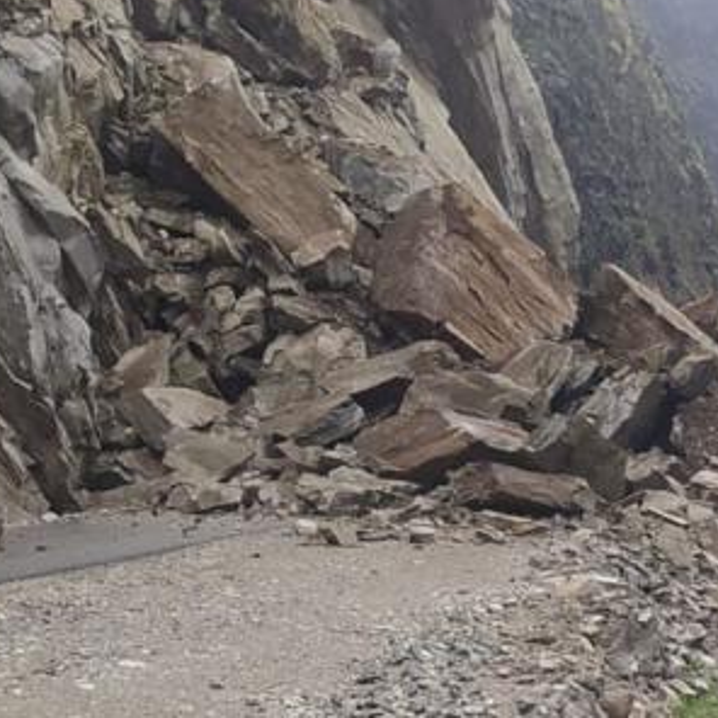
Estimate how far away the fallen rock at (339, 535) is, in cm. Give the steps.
Endpoints: (315, 532), (357, 534)
Actual span ~ 36.1 cm
Span in the image = sqrt((357 - 315)**2 + (534 - 532)**2) = 42 px
Focal length ~ 1230 px
Distance = focal length * actual span / span in the image = 1230 * 36.1 / 42 = 1057.2 cm
